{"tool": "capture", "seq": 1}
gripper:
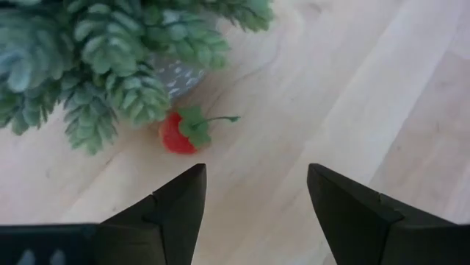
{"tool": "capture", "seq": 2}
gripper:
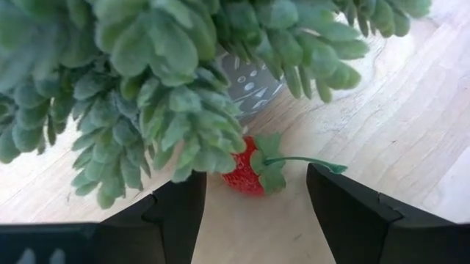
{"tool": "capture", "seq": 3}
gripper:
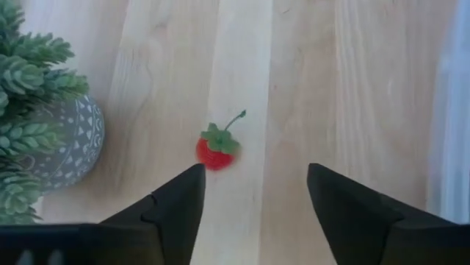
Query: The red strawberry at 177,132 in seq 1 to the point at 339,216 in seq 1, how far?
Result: 0.100 m
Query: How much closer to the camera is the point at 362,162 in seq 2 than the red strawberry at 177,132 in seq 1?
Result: 0.032 m
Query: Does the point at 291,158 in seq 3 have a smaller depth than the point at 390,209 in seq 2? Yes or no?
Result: no
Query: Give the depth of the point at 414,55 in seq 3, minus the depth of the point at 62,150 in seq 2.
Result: 0.030 m
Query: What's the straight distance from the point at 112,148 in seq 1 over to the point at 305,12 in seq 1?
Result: 0.170 m
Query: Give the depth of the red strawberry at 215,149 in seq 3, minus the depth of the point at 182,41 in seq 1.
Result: 0.091 m
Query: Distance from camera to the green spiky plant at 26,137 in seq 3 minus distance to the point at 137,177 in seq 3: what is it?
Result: -0.072 m
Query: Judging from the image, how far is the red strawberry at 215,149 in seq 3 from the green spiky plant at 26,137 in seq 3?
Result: 0.103 m
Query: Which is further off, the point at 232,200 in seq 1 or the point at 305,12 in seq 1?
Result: the point at 305,12 in seq 1
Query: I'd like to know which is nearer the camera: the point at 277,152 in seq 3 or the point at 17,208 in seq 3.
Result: the point at 17,208 in seq 3
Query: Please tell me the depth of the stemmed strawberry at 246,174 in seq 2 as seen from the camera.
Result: 0.109 m
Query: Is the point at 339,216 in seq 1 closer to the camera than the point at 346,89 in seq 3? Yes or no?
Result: yes
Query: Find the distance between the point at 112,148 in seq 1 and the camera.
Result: 0.151 m
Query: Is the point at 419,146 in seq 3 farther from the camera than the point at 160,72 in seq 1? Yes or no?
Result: yes
